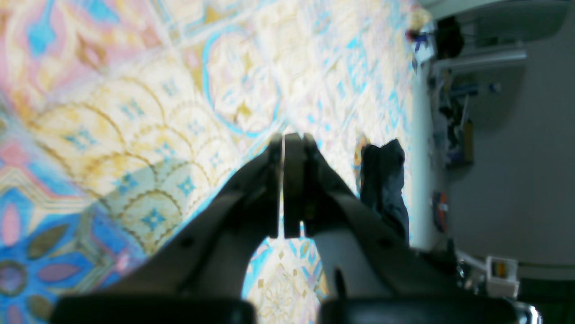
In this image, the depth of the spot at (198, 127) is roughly 168 millimetres.
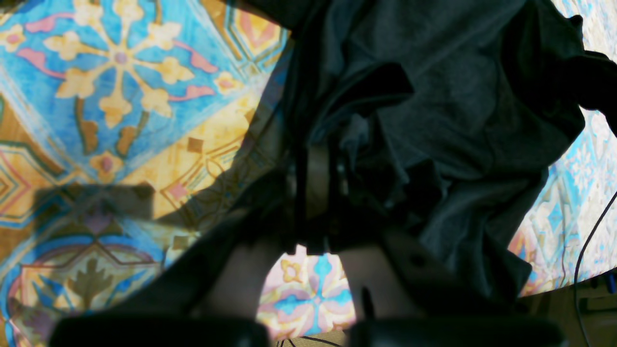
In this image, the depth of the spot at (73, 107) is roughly 118 millimetres.
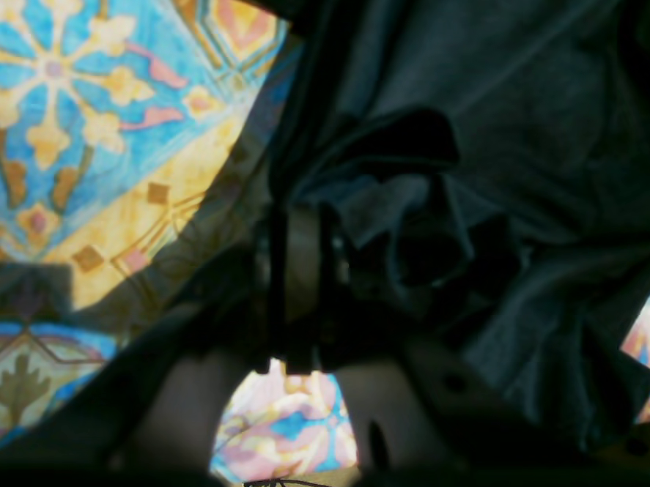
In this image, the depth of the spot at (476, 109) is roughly 202 millimetres.
